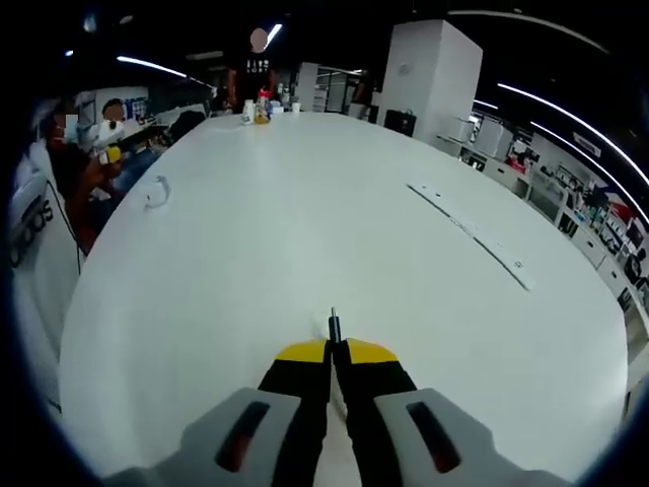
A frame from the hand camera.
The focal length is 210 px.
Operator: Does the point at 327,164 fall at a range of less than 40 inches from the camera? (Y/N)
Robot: Y.
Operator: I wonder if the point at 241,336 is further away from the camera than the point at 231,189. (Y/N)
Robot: N.
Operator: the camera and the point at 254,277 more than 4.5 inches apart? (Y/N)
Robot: Y.
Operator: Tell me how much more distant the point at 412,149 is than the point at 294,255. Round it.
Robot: ~23 inches.
